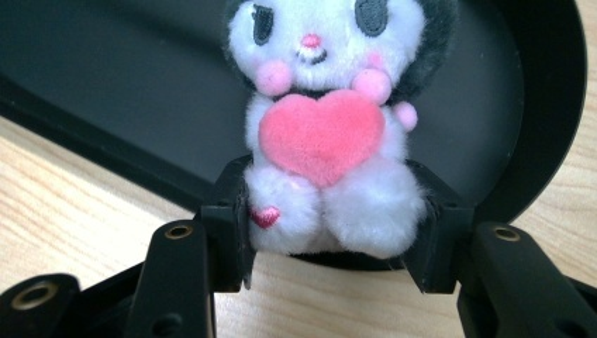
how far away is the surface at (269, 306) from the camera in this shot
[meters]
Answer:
0.126 meters or so.
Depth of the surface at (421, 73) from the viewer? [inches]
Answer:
2.8 inches from the camera.
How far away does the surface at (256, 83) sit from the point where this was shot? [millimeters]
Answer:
I'd say 71 millimeters.
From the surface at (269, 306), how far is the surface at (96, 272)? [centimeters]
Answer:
The distance is about 7.6 centimeters.
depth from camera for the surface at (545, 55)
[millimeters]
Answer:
Estimated at 120 millimeters.
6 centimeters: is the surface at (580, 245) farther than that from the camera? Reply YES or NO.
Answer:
YES
